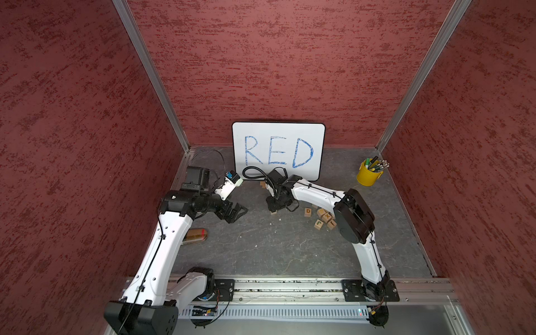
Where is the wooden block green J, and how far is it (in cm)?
(318, 223), 90.0 cm
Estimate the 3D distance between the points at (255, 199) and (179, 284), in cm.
51.5
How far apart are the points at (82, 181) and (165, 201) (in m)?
0.320
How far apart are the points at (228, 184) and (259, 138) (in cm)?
34.0
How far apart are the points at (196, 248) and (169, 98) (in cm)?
73.1
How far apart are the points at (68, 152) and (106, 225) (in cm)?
27.0
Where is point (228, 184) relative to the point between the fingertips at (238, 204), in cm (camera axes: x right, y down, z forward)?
-1.6, -8.0, -8.7
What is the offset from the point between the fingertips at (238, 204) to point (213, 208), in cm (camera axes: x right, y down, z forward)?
-5.5, -0.9, -11.9
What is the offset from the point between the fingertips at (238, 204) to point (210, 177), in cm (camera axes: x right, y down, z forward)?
-6.3, -10.2, -11.8
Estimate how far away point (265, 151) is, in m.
0.953
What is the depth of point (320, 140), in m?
0.922
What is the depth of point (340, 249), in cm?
85.6
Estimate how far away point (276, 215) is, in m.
0.953
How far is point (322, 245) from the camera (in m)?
0.866
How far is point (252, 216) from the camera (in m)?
0.947
